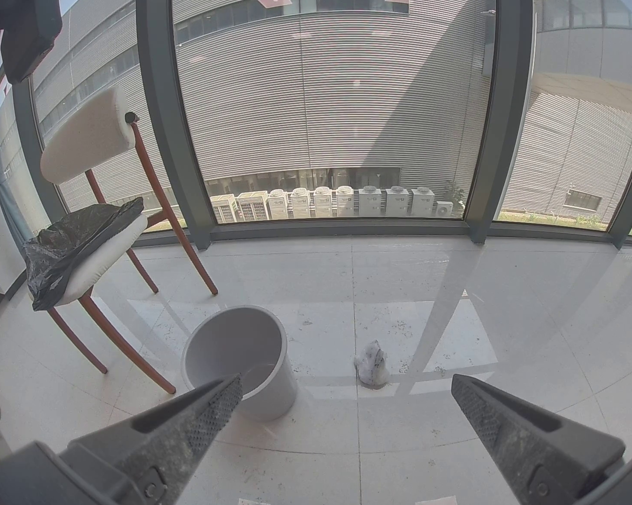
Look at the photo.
point (511, 279) or point (287, 403) in front: Point (287, 403)
Euclidean point (447, 243)–point (532, 261): 46.4 centimetres
point (202, 268) or point (301, 257) nearer camera: Point (202, 268)
point (287, 403) ↔ point (301, 257) distance: 64.8 centimetres
point (417, 139) observed depth: 87.3 centimetres
measured depth of point (532, 261): 80.3 centimetres
